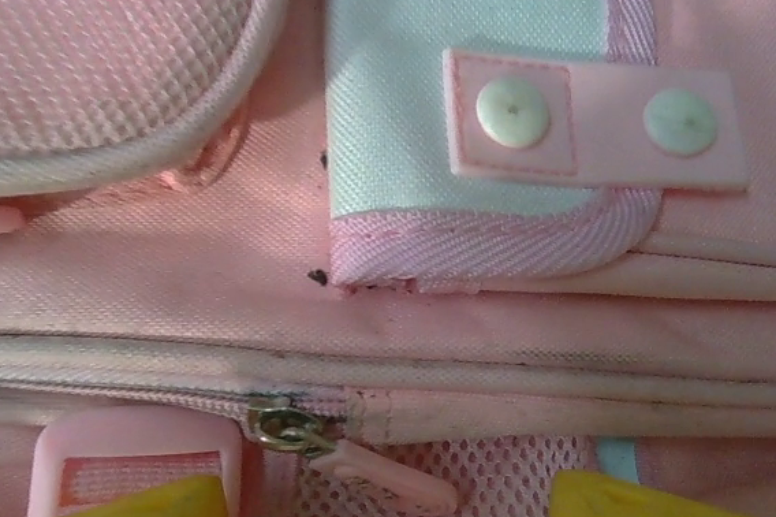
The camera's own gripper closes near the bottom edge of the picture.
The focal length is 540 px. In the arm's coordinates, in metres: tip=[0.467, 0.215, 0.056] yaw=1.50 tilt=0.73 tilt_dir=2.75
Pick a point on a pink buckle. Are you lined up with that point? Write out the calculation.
Pink buckle: at (597, 142)
Going straight down, the gripper lands at: (381, 499)
Gap right in the image ~ 0.038 m
Gap up in the image ~ 0.063 m
Image right, in the arm's axes = (cos(yaw), sin(yaw)) = (cos(1.50), sin(1.50)) = (0.071, 0.997)
Image up, in the arm's axes = (-sin(yaw), cos(yaw)) = (-0.997, 0.071)
Move = gap right * image right + gap up * image up = 0.038 * (0.071, 0.997) + 0.063 * (-0.997, 0.071) = (-0.060, 0.042) m
Target = tip + move = (0.467, 0.215) + (-0.060, 0.042) = (0.407, 0.257) m
Length of the move = sqrt((-0.060)**2 + 0.042**2) = 0.073 m
Lined up (within 0.02 m)? 0.073 >= 0.02, so no
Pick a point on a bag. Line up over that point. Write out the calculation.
Bag: at (178, 297)
Going straight down, the gripper lands at: (381, 499)
Gap right in the image ~ -0.036 m
Gap up in the image ~ 0.035 m
Image right, in the arm's axes = (cos(yaw), sin(yaw)) = (cos(1.50), sin(1.50)) = (0.071, 0.997)
Image up, in the arm's axes = (-sin(yaw), cos(yaw)) = (-0.997, 0.071)
Move = gap right * image right + gap up * image up = -0.036 * (0.071, 0.997) + 0.035 * (-0.997, 0.071) = (-0.037, -0.033) m
Target = tip + move = (0.467, 0.215) + (-0.037, -0.033) = (0.430, 0.182) m
Length of the move = sqrt((-0.037)**2 + (-0.033)**2) = 0.050 m
Lined up already (within 0.02 m)? 0.050 >= 0.02, so no
